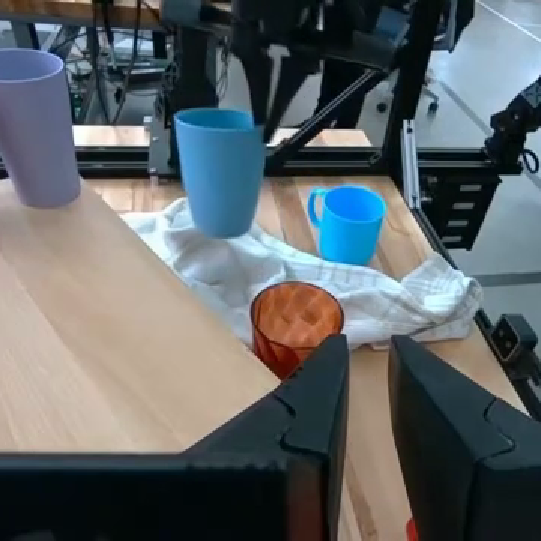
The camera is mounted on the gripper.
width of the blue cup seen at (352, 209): 9.3 cm
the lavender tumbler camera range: 43.0 cm
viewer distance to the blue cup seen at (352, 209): 69.1 cm
